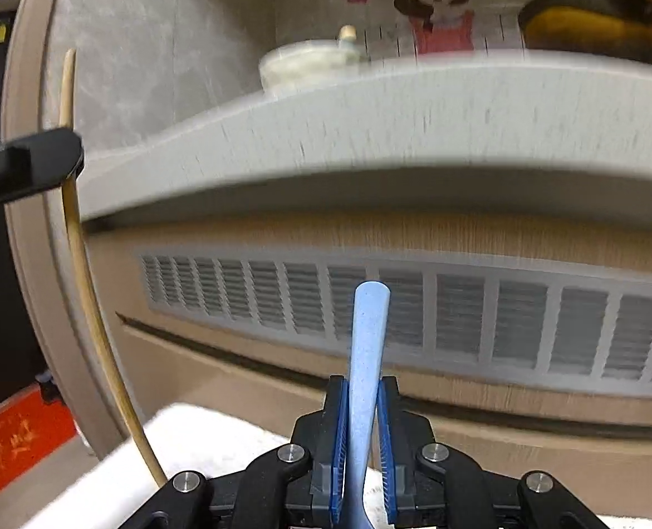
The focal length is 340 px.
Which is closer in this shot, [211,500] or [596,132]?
[211,500]

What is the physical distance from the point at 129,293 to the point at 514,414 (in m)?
0.475

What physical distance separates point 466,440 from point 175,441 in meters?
0.328

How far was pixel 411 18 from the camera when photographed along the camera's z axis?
0.630m

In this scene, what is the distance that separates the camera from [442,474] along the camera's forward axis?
0.065 meters

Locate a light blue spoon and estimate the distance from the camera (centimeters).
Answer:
(368, 353), 12.0 centimeters

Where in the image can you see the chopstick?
[73, 231]

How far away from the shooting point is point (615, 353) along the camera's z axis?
144mm

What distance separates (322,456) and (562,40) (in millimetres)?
431

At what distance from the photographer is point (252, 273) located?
27.7 centimetres

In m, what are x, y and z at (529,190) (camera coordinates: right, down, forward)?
(0.105, -0.042, 0.155)

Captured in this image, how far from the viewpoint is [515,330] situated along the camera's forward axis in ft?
0.582

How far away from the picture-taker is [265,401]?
32.6 cm

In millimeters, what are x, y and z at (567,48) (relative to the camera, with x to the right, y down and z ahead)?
(253, -252, 252)

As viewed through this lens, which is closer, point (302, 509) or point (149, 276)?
point (302, 509)

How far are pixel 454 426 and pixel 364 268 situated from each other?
13.7 centimetres

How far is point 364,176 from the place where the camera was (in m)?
0.204

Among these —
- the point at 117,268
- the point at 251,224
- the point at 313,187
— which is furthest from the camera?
the point at 117,268

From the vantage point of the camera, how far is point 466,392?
20.5 cm

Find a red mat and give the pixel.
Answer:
[3,459]
